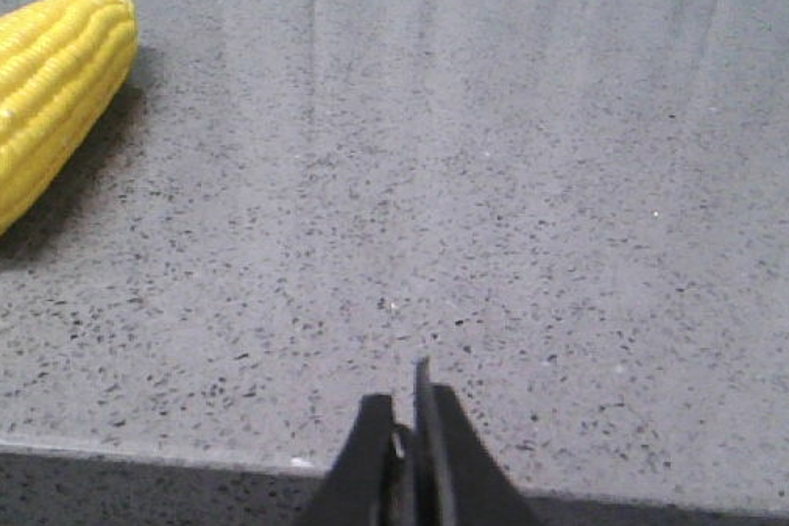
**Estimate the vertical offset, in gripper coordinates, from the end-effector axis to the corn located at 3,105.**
Up: 2.7 centimeters

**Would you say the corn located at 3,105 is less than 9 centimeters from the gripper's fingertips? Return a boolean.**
False

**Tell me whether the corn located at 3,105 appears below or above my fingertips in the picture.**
Above

